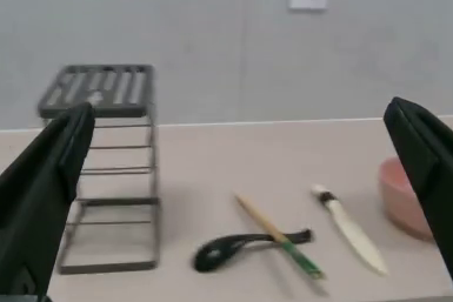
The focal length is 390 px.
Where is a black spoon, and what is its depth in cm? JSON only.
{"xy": [220, 249], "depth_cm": 45.4}
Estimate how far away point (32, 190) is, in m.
0.091
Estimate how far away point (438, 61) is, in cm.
98.2
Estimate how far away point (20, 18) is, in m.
0.822
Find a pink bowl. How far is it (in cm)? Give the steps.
Pixel: (402, 209)
Edge pixels: (383, 164), (414, 236)
Apparent size = √((414 − 383)² + (236 − 164)²) = 78 px
Actual size ≈ 11.0 cm
Distance from the camera = focal length × actual size / apparent size = 390 × 11.0 / 78 = 55.0 cm
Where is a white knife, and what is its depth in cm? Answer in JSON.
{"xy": [353, 233], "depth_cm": 51.0}
